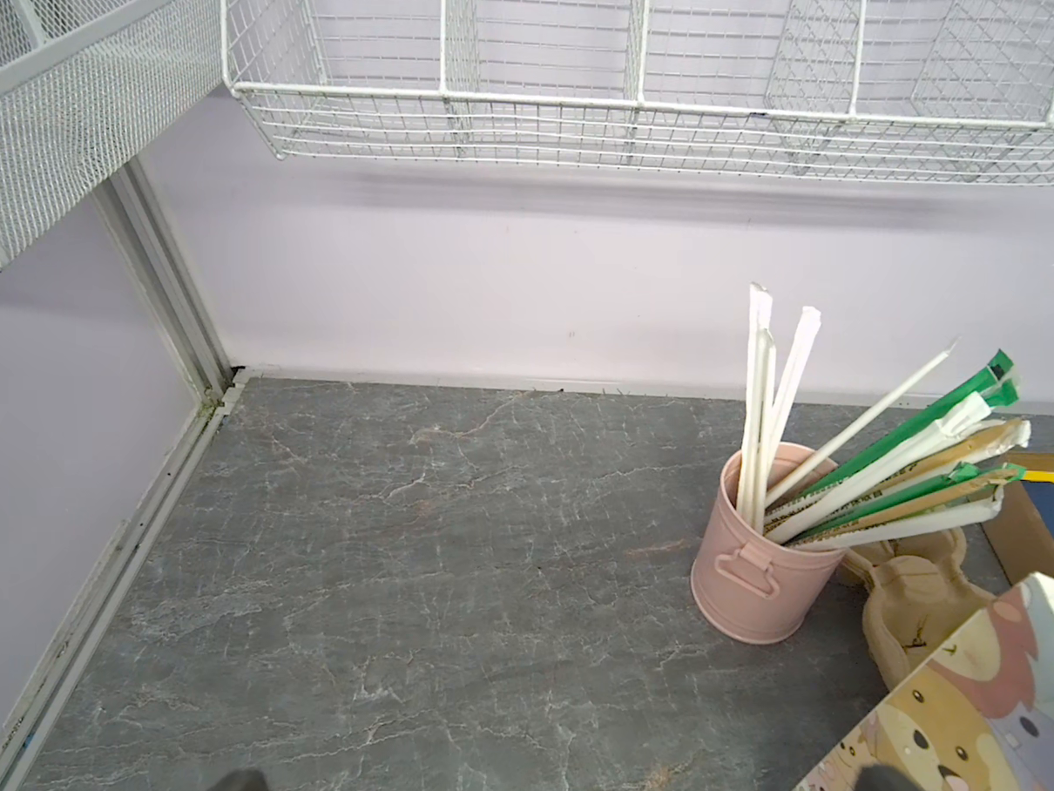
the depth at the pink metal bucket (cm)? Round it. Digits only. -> 40
